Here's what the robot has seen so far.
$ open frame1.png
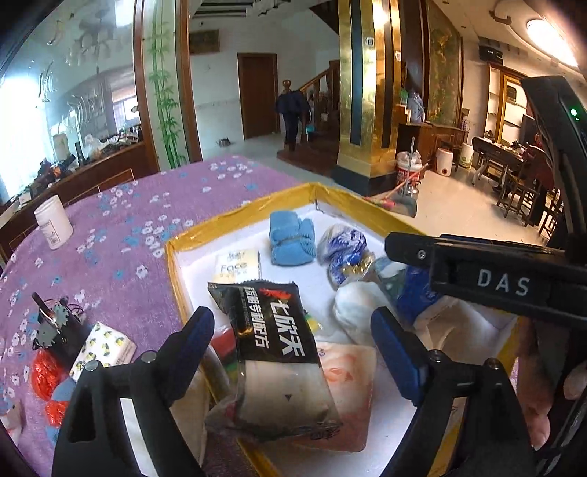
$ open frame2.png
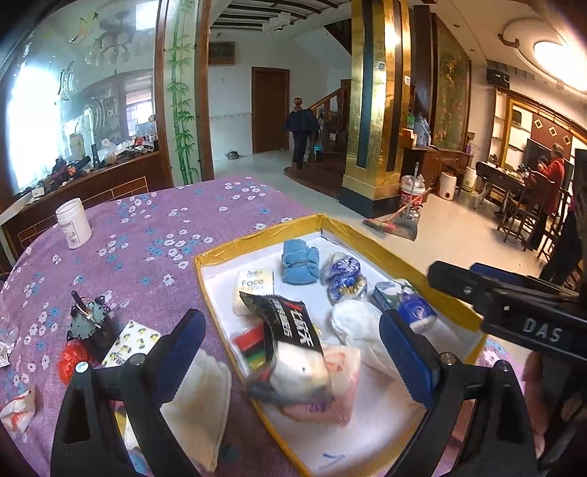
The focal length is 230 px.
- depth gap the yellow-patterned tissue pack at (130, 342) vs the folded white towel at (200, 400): 2.8 centimeters
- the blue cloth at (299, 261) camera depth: 29.2 centimeters
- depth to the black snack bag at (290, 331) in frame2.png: 16.8 centimeters
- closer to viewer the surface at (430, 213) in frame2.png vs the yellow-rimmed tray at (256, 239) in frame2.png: the yellow-rimmed tray at (256, 239) in frame2.png
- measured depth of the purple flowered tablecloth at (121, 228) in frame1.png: 35.5 centimeters
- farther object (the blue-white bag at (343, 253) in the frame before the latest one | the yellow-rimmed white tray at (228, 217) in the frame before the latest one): the yellow-rimmed white tray
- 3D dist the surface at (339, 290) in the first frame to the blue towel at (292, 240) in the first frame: 7.6 centimeters
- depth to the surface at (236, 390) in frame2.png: 18.1 centimeters
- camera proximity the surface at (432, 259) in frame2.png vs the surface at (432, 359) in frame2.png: the surface at (432, 359) in frame2.png
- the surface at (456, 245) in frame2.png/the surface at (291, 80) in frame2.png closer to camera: the surface at (456, 245) in frame2.png
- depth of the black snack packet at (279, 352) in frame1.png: 10.6 centimeters
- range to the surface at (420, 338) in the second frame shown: 8.1 centimeters
